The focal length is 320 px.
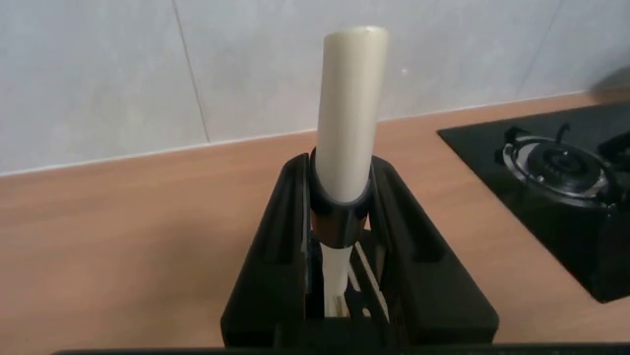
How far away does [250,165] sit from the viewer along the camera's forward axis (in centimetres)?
63.1

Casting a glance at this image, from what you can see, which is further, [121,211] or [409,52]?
[409,52]

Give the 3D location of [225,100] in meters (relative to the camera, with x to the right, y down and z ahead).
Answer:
(-0.182, -0.169, 0.663)

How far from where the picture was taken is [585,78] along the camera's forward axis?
930mm

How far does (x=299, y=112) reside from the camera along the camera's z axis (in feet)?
2.389

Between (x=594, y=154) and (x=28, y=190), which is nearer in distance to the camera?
(x=28, y=190)

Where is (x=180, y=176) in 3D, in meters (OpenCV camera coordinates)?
(-0.248, -0.011, 0.599)

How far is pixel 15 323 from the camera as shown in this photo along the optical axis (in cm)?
39.4

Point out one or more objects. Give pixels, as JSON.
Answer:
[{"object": "cream-handled utensil", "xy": [350, 108]}]

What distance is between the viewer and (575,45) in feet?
2.722

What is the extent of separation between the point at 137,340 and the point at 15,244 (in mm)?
267

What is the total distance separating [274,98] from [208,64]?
14.8cm

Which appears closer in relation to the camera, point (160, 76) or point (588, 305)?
point (588, 305)

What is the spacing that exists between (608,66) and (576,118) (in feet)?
0.783

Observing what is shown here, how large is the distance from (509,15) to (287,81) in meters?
0.515

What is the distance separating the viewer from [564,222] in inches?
22.37

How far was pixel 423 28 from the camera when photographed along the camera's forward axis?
669 millimetres

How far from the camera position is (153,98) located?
62.0 centimetres
